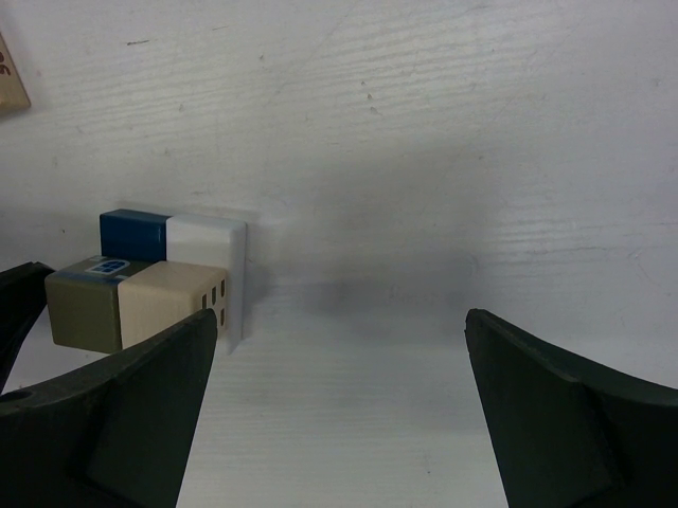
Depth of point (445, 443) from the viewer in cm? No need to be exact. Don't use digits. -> Nineteen centimetres.
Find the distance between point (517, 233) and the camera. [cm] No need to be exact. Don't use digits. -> Sixteen centimetres.
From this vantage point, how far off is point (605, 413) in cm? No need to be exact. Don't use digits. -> Seven centimetres.
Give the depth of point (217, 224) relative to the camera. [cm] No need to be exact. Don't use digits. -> Seventeen centimetres.
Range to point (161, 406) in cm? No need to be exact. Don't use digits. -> Ten centimetres.
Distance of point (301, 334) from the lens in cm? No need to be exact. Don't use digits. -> Nineteen centimetres.
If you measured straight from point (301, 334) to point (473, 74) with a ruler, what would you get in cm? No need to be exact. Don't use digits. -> Thirteen centimetres.
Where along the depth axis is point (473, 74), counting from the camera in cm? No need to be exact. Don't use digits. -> Fifteen centimetres.
